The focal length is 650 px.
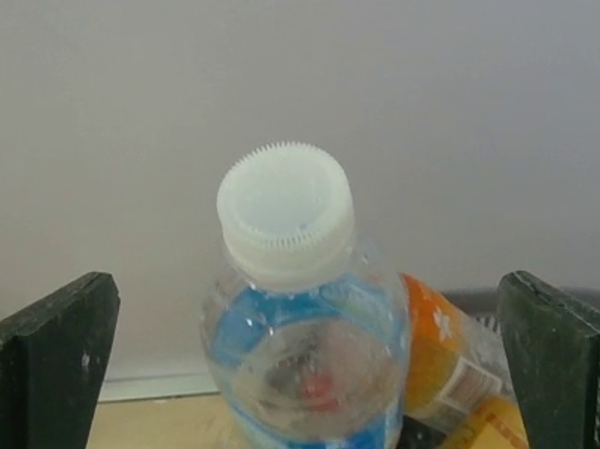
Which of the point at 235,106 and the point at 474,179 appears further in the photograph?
the point at 474,179

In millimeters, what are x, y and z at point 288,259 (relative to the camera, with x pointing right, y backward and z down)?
(-3, -145, 8)

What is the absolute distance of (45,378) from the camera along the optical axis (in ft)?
0.364

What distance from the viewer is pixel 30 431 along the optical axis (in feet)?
0.348

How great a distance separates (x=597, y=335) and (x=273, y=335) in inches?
3.81

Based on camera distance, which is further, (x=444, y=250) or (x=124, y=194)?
(x=444, y=250)

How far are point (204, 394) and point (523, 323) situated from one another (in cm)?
55.7

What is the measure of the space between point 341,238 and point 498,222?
0.401 meters

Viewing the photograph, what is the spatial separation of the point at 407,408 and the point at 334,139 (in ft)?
0.680

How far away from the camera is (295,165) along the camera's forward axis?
15.1 centimetres

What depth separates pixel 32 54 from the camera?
14.51 inches

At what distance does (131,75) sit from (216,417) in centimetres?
37.3

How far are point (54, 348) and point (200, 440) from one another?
1.768 ft

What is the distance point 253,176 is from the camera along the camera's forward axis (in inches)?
5.84

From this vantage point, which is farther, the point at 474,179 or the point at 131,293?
the point at 131,293

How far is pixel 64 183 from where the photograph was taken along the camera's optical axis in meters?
0.447

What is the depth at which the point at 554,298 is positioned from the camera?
0.121 m

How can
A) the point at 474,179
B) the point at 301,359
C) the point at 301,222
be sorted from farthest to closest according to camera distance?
the point at 474,179 → the point at 301,359 → the point at 301,222

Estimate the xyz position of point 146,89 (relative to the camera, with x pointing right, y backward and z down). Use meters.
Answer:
(-0.093, -0.394, -0.082)

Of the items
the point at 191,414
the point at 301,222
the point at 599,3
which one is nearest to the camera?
the point at 301,222

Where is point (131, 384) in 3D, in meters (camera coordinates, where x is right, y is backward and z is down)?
(-0.170, -0.657, 0.162)

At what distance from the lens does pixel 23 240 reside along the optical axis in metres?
0.489

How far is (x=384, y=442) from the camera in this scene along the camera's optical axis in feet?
0.710
